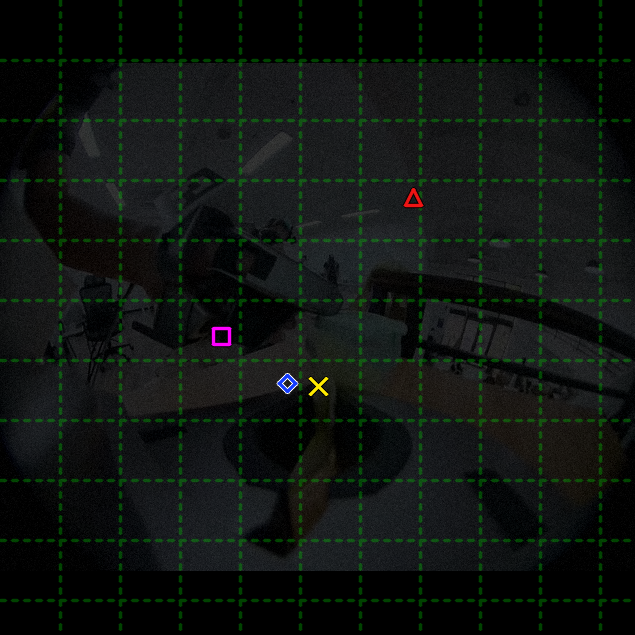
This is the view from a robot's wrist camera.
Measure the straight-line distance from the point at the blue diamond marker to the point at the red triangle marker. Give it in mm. 5285
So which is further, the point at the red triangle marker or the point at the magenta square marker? point at the red triangle marker
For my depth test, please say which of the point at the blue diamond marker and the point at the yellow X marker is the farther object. point at the blue diamond marker
